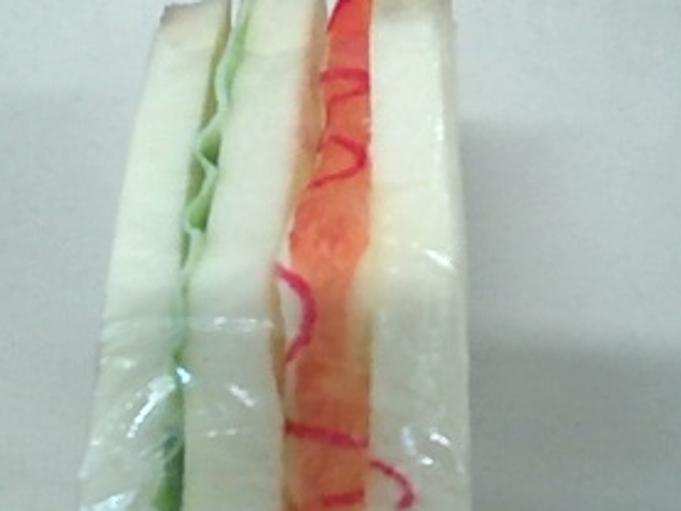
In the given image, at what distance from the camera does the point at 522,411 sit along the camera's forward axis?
0.256 metres

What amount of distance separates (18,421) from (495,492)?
133mm

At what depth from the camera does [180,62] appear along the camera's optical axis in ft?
0.463

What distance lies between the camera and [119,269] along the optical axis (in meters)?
0.125

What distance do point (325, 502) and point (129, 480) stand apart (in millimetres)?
24

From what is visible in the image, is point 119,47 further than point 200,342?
Yes

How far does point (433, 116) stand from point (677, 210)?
0.145 metres

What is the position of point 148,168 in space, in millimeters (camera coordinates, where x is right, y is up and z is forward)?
(-26, 12, 132)

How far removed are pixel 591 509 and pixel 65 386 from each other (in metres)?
0.148

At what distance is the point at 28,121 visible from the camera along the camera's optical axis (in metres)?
0.254

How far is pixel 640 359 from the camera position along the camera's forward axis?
253 millimetres

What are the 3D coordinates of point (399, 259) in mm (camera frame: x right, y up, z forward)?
(7, -1, 117)

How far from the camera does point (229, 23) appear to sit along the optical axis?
14.5cm

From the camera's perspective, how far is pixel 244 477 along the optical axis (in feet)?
0.363

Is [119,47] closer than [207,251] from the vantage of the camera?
No

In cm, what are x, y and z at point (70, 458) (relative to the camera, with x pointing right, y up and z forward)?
(-7.4, -5.6, 26.2)

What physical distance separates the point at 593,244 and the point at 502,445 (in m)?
0.060

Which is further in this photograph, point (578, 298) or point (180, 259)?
point (578, 298)

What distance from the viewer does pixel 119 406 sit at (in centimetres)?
11.7

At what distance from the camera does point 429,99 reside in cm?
12.8
